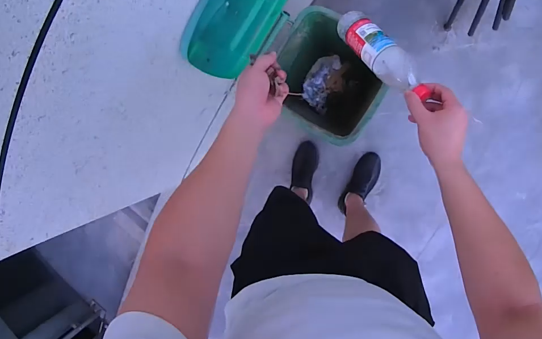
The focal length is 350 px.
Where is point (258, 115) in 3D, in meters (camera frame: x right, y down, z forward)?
(-0.020, -0.081, 0.527)

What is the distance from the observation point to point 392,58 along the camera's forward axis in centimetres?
55.5

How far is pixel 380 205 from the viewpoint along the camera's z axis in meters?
1.431

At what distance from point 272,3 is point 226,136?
58.2 cm

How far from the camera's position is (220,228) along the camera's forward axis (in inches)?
16.84

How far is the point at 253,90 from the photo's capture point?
519 mm

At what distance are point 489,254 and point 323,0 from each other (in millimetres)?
1341

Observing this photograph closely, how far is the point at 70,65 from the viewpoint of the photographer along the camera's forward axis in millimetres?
458

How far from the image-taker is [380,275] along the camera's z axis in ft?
2.157

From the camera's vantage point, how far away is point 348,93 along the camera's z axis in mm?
1238

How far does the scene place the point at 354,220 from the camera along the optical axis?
1.216 meters

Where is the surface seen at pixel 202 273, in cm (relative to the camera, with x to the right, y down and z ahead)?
(-7.9, 11.4, 37.1)

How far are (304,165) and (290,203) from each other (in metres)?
0.508

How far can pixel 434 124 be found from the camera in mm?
462

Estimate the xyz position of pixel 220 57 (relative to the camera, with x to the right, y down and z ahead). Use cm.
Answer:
(-14.2, -28.6, 87.9)
